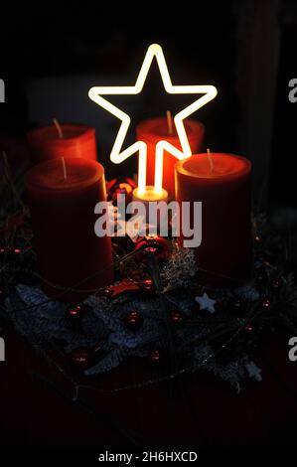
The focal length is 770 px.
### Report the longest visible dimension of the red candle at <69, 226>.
Estimated 131 millimeters.

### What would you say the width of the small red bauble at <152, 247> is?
Approximately 30 millimeters.

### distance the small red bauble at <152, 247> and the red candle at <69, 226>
About 79 millimeters, straight-line.

